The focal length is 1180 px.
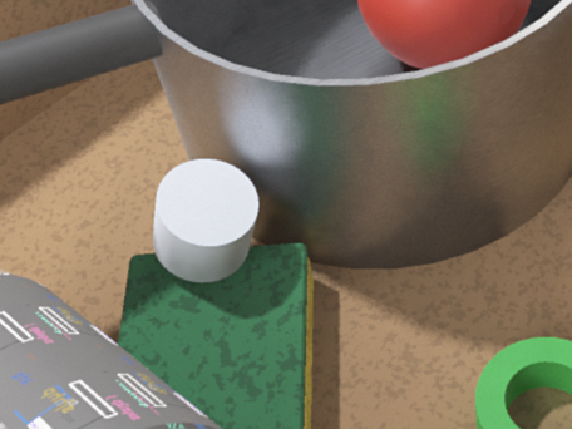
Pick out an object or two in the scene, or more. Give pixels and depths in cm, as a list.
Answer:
- jar (37,425): 33.7 cm
- pot (285,3): 60.9 cm
- cap (203,220): 45.6 cm

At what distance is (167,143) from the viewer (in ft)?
1.852

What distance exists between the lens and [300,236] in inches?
19.51

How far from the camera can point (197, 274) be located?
470 millimetres

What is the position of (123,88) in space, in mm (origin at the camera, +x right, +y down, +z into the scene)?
(-81, -63, 592)

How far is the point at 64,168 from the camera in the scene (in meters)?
0.564

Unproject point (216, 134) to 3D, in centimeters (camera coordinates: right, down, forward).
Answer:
(-2.7, -3.2, 46.9)

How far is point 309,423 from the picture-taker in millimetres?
453

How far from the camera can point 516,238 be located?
50.0cm

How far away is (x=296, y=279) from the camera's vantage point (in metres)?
0.474

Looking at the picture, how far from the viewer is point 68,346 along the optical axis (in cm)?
37.3
